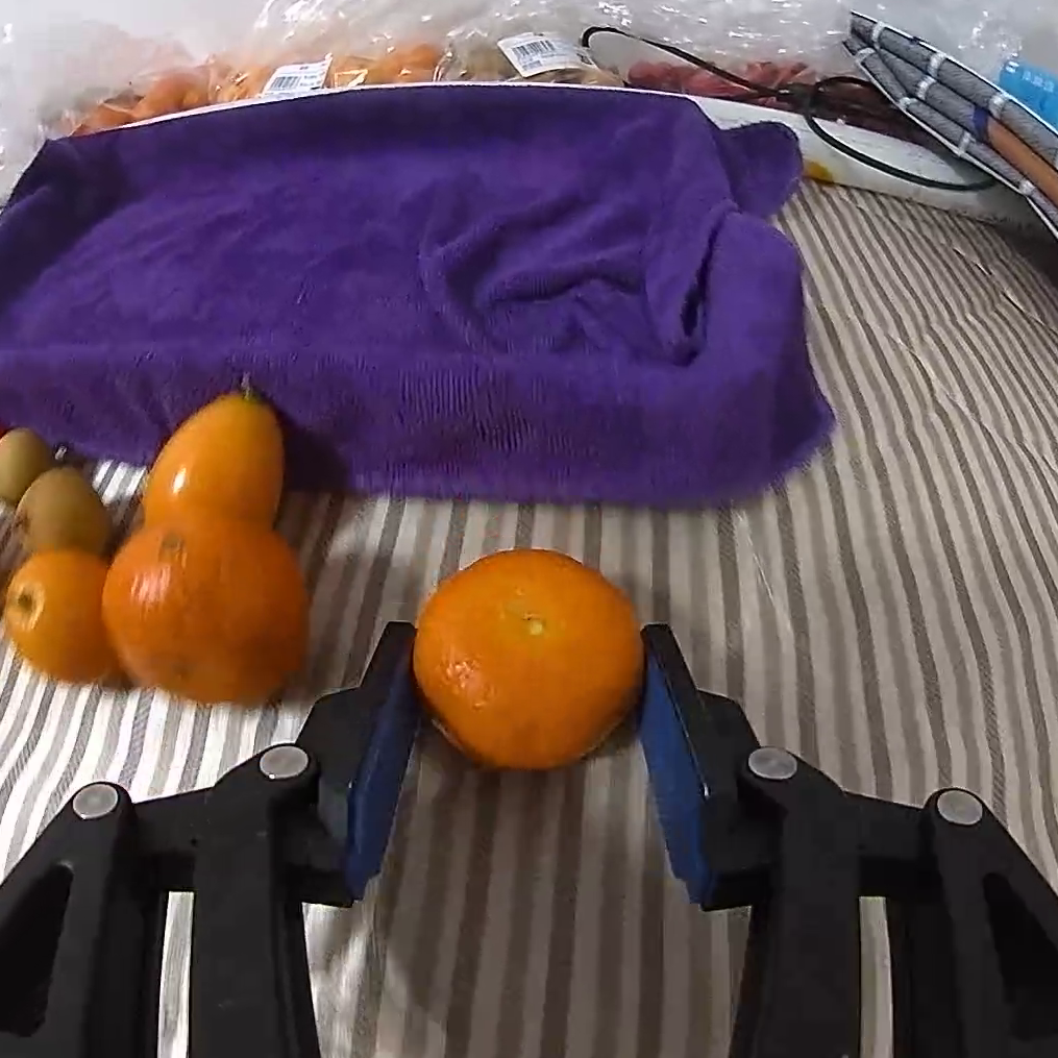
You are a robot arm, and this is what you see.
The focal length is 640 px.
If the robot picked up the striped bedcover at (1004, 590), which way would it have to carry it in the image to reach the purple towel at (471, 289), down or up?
up
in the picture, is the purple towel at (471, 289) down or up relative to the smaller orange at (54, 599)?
up
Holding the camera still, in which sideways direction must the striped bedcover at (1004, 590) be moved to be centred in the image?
left
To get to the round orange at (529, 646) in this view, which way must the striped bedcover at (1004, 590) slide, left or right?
left
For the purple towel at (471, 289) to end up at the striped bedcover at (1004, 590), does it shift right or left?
right
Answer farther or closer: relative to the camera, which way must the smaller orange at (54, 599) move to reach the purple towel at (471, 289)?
farther
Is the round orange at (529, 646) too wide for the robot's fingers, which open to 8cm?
No
